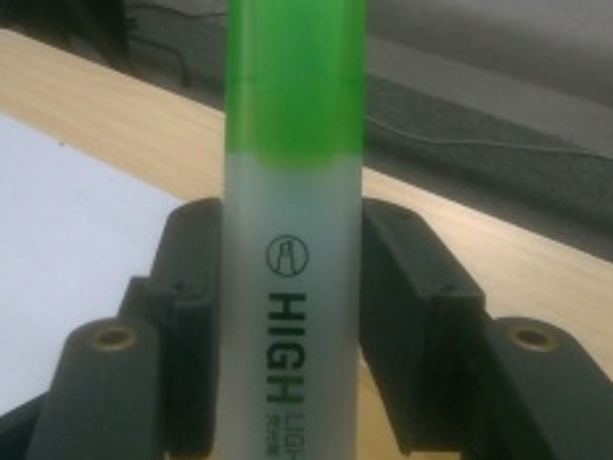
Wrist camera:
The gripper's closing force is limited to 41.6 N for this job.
**Depth ordering question: the spot at pixel [521, 141] in front of the spot at pixel [62, 141] relative to the camera?**
no

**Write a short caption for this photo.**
Gripper holding a green-capped highlighter

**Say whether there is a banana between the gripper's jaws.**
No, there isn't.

**how far away is the green-capped highlighter at [294, 220] from the camera in this shot
Use inches. Answer in a sentence.**
From where the picture was taken, the green-capped highlighter at [294, 220] is about 3.5 inches away.

**Of the two, the spot at pixel [331, 352] and the spot at pixel [511, 265], which one is farther back? Answer in a sentence.**
Looking at the spot at pixel [331, 352] and the spot at pixel [511, 265], the one further back is the spot at pixel [511, 265].

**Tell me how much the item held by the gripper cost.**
Can't tell from the photo.

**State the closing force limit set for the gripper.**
The closing force limit is 41.6 N.

